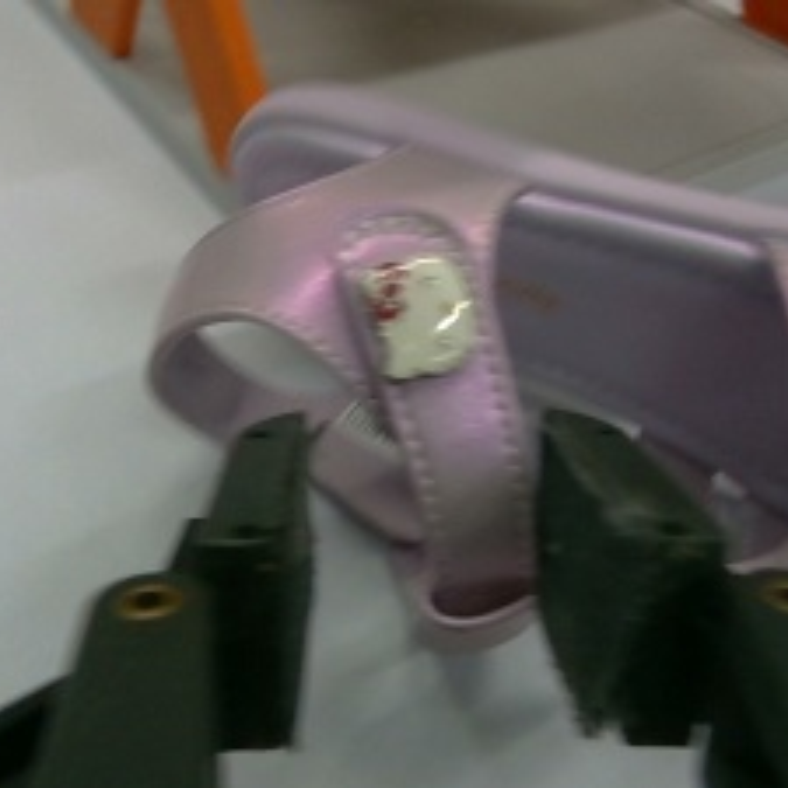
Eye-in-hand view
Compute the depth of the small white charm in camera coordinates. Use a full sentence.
The small white charm appears at a camera distance of 0.09 m.
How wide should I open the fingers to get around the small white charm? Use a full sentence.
The true width of the small white charm is 0.01 m.
